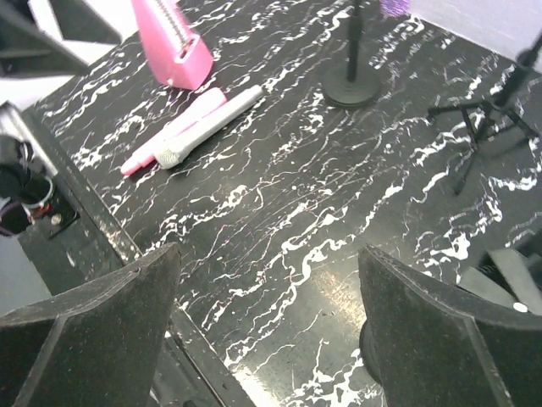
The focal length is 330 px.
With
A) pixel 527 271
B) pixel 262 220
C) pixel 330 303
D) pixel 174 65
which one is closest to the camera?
pixel 527 271

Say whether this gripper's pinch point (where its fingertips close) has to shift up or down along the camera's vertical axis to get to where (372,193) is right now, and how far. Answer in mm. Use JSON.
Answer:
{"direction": "up", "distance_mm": 40}

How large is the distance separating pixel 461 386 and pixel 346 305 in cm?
40.9

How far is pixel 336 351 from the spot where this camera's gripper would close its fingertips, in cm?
34.8

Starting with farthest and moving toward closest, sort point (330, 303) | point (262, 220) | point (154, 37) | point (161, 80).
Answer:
1. point (161, 80)
2. point (154, 37)
3. point (262, 220)
4. point (330, 303)

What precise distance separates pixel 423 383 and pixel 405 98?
1.946 ft

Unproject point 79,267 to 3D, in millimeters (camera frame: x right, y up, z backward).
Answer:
(-326, -103, -558)

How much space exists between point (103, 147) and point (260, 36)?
406 millimetres

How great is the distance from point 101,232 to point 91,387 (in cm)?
57.0

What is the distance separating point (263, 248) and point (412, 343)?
1.409 ft

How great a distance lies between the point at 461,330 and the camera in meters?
0.068

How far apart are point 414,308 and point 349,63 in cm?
56.0

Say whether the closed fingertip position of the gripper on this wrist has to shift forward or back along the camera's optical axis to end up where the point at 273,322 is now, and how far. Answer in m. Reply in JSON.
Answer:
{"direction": "forward", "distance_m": 0.318}

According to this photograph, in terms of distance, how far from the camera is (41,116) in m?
0.738

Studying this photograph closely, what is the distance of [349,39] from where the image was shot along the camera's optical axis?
20.65 inches

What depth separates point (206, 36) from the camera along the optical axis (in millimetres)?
754

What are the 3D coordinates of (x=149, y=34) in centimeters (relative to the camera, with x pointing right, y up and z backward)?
(-22.3, 31.5, -60.1)

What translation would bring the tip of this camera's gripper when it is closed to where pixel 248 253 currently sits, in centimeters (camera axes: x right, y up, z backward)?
(-3.4, -5.2, -36.9)

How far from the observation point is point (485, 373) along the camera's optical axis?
0.199 ft

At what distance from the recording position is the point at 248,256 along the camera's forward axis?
51.5 cm

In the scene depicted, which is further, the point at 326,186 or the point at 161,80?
the point at 161,80

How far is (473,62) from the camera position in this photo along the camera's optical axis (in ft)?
1.966

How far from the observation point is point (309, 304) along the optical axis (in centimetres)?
47.0

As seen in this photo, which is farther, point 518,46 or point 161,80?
point 161,80

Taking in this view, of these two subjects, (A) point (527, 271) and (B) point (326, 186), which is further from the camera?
(B) point (326, 186)

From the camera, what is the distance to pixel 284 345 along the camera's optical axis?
1.484 feet

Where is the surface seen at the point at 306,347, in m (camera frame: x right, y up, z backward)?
(0.048, -0.189, -0.447)
